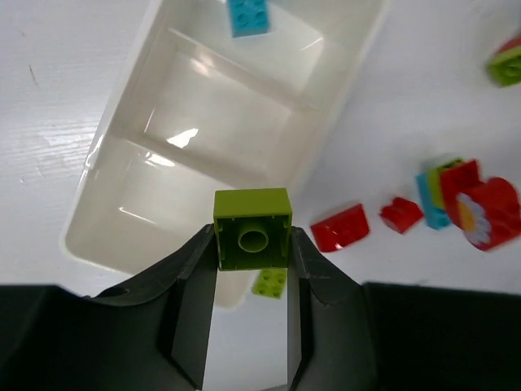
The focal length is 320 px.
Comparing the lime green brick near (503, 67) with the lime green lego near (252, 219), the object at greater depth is the lime green brick.
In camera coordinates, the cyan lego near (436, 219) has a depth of 35 centimetres.
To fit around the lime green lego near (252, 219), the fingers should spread 3 centimetres.
